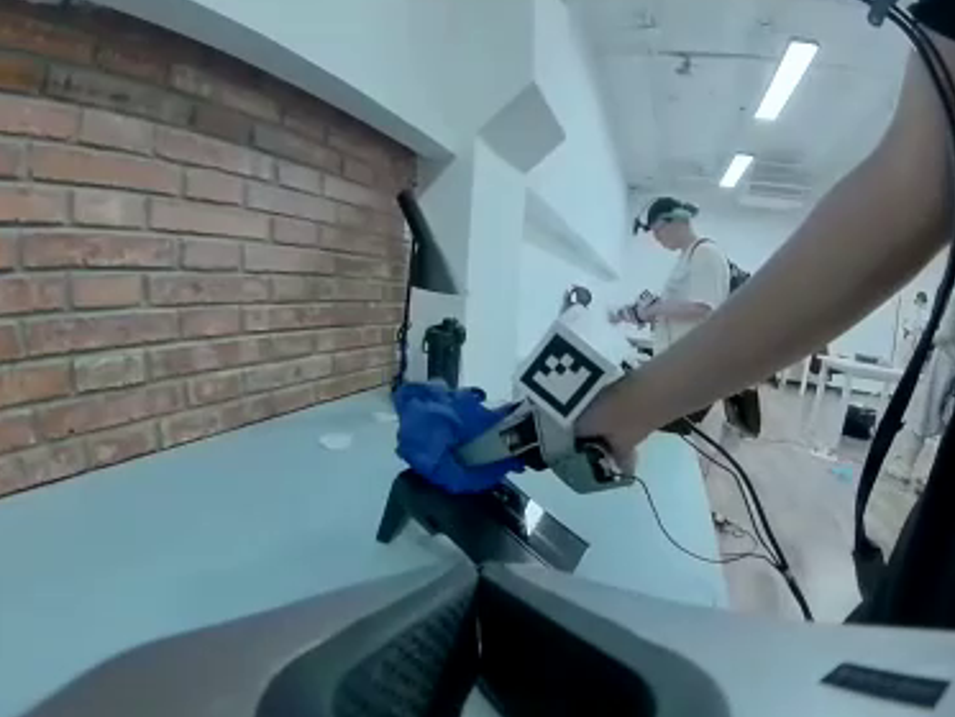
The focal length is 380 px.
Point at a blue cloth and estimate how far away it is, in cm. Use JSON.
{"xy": [441, 418], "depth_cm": 39.0}
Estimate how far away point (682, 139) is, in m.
3.674
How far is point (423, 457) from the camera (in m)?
0.388
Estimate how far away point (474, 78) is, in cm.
93.4
